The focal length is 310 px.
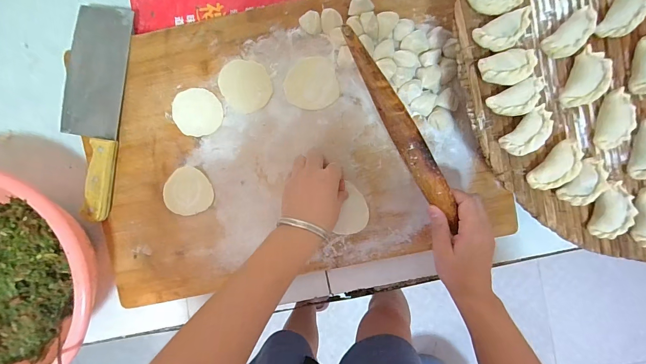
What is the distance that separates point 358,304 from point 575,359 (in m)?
0.88

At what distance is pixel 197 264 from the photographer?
43.4cm

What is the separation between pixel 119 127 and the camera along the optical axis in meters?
0.42

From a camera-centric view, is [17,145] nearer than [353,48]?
No

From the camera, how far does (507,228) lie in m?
0.43

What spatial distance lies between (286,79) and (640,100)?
1.301ft

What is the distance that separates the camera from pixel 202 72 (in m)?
0.42

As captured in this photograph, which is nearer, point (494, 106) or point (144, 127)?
point (494, 106)

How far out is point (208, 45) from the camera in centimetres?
41.6

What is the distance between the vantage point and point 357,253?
429mm

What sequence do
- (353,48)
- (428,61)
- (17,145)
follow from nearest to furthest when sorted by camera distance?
1. (353,48)
2. (428,61)
3. (17,145)

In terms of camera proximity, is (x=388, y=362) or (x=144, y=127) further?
(x=388, y=362)

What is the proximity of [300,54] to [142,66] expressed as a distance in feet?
0.71

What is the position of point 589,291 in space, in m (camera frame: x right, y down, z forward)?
(1.072, 0.439, 1.240)

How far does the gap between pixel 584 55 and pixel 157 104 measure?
49.8 cm

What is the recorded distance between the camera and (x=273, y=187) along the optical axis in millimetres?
425

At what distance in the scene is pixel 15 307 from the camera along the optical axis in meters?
0.41

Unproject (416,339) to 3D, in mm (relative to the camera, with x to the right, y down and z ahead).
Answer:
(352, 591, 1155)

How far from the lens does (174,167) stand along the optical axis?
0.42 metres

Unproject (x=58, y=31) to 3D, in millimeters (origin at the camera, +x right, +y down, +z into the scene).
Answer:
(-373, -212, 433)

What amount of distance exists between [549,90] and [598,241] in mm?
166

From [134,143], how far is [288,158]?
212mm

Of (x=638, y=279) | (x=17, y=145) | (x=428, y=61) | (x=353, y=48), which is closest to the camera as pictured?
(x=353, y=48)
